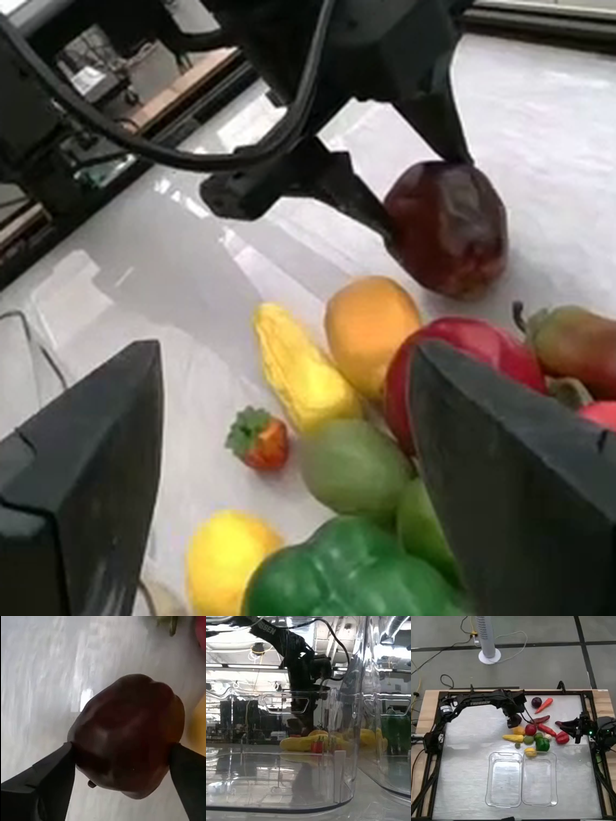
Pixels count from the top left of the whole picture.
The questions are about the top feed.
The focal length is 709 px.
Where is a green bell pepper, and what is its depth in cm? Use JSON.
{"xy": [352, 586], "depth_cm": 23.8}
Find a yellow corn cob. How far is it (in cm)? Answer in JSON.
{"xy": [300, 369], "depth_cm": 38.7}
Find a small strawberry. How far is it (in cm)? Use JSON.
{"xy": [259, 437], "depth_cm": 38.6}
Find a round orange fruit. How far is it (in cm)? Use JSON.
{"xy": [372, 326], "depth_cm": 37.2}
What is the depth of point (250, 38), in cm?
35.2
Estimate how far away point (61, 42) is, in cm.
111.8
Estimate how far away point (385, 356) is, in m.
0.36
